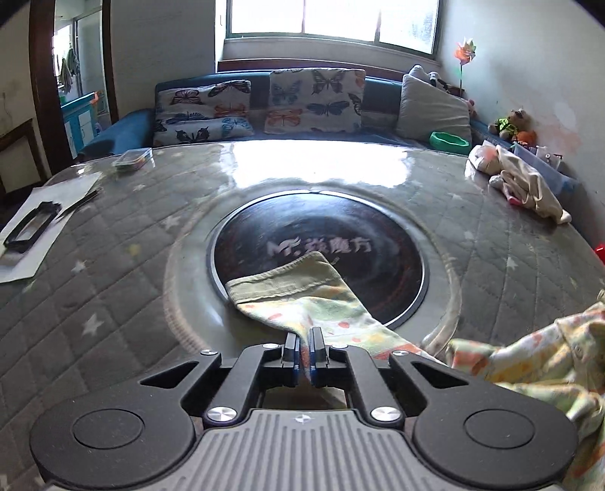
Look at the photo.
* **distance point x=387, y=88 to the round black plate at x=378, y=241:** 181 centimeters
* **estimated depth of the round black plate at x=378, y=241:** 32 centimeters
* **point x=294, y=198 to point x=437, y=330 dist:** 24 centimeters
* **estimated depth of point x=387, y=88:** 160 centimeters
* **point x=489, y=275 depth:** 28 centimeters
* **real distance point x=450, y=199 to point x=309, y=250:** 27 centimeters
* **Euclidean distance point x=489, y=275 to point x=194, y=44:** 204 centimeters
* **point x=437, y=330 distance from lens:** 22 centimeters
